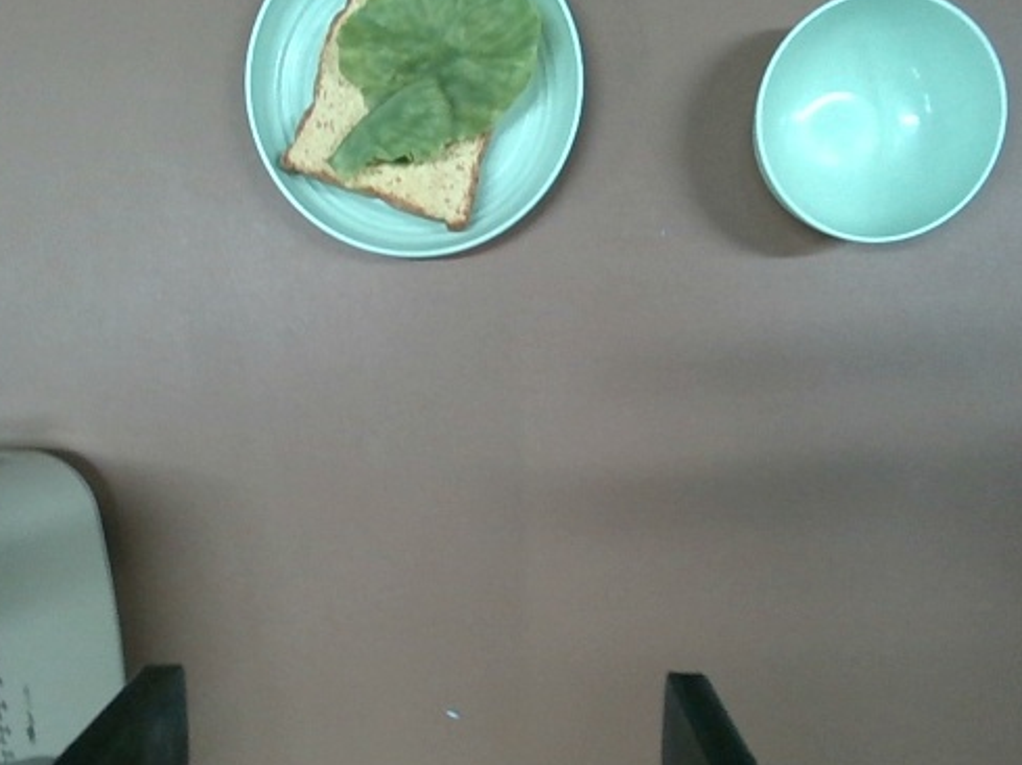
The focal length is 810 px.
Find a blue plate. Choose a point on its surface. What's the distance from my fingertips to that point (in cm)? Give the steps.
Where the fingertips would meet: at (425, 716), depth ≈ 16.4 cm
Blue plate: at (538, 130), depth ≈ 48.5 cm
Ahead = object depth − fingertip depth = 48.5 − 16.4 = 32.1 cm
Right of the fingertips ≈ 4.7 cm
Down from the fingertips ≈ -23.0 cm
Distance = √(ahead² + right² + down²) = √(32.1² + 4.7² + (-23.0)²) = 39.8 cm
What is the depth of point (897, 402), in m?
0.507
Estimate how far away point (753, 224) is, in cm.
49.7
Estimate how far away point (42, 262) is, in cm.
51.6
